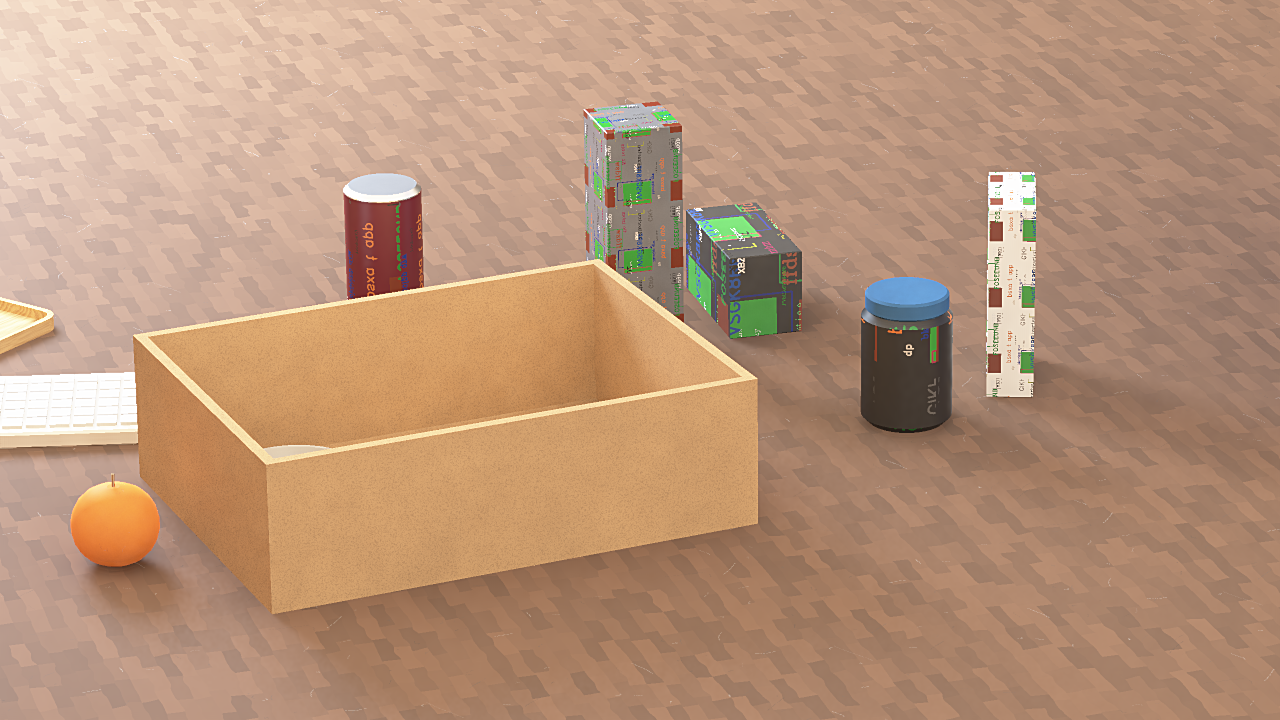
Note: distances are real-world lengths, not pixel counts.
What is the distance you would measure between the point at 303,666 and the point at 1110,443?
74.8 cm

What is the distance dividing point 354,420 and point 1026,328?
21.78 inches

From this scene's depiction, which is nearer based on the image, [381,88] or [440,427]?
[440,427]

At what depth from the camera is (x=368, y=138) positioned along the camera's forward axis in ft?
15.930

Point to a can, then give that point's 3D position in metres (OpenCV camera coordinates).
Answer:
(383,235), at (-0.217, -0.105, 4.337)

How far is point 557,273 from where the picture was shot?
4160mm

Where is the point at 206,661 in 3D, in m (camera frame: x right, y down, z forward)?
(-0.316, 0.220, 3.739)

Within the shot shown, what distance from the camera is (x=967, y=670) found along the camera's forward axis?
3.709m

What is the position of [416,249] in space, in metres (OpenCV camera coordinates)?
(-0.190, -0.094, 4.358)

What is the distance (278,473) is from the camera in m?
3.780

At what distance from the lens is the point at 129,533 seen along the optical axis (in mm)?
3871

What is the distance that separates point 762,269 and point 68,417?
60.6 centimetres

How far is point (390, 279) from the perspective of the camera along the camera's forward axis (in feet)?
14.277

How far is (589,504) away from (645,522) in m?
0.052

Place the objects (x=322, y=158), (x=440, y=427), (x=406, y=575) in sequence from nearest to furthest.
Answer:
(x=406, y=575)
(x=440, y=427)
(x=322, y=158)

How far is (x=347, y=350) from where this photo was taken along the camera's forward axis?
13.461 ft

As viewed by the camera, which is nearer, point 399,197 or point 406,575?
point 406,575

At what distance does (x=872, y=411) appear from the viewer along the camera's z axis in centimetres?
414.2
